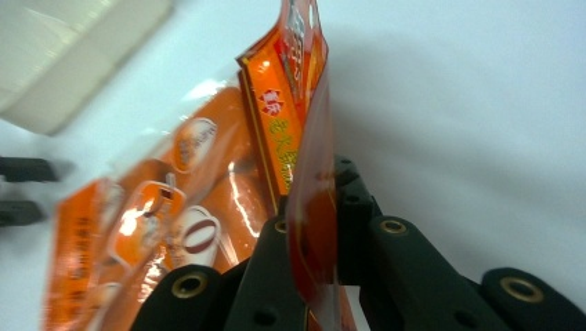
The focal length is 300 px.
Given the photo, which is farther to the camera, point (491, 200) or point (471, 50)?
point (471, 50)

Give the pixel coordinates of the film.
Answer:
[308,228]

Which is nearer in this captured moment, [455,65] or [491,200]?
[491,200]

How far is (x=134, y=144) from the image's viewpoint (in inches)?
10.73

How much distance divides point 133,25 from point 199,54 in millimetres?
96

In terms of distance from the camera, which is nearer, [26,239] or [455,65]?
[455,65]

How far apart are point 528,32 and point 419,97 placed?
7.8cm

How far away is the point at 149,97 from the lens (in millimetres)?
298

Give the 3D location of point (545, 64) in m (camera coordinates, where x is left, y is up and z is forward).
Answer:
(-0.148, 0.060, 0.174)

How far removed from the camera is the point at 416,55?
20.9cm

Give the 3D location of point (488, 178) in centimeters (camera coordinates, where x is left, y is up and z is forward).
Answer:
(-10.3, -0.6, 15.7)

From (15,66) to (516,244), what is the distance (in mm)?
516

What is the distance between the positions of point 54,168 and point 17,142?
10.2 centimetres

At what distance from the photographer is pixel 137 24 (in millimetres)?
331

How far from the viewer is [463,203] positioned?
155 millimetres

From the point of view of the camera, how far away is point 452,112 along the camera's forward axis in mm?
180

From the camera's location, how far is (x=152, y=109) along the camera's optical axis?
0.288 meters

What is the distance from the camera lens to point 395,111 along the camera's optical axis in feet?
0.638
